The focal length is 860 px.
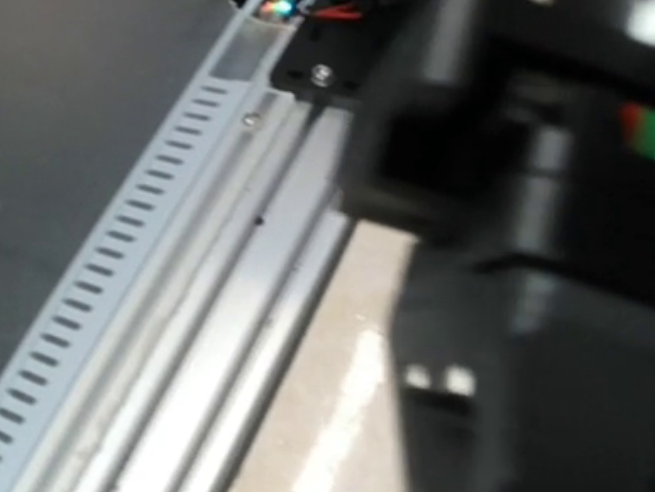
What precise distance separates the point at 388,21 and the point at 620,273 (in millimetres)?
428

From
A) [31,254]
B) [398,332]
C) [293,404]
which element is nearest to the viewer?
[398,332]

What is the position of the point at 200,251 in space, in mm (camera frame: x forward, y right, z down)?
(435, -64, 3)

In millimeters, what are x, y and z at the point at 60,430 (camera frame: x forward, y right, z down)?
(391, -125, 88)

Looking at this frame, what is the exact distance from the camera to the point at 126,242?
17.56 inches

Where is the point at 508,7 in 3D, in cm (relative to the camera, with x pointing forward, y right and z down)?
(8.9, 1.9, -2.5)

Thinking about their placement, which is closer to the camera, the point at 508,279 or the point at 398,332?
the point at 508,279

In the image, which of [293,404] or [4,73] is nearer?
[293,404]

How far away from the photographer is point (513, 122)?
0.306 ft

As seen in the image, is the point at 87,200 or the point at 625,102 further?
the point at 87,200

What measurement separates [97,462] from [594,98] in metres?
0.339

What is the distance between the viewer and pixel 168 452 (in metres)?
0.377

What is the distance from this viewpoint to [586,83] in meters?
0.091

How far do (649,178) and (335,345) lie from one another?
31.2 centimetres

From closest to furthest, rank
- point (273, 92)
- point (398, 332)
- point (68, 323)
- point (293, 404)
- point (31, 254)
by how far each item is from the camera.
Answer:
point (398, 332) < point (293, 404) < point (68, 323) < point (31, 254) < point (273, 92)

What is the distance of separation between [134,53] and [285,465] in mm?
289

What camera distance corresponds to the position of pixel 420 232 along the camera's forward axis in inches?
4.76

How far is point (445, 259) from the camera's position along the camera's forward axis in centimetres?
11.5

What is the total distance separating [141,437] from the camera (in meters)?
0.384

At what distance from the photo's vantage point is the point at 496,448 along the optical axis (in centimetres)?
8.9

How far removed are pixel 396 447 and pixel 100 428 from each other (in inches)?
5.36

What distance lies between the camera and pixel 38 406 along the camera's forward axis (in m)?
0.400

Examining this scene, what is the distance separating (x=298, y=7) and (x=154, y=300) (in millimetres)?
216
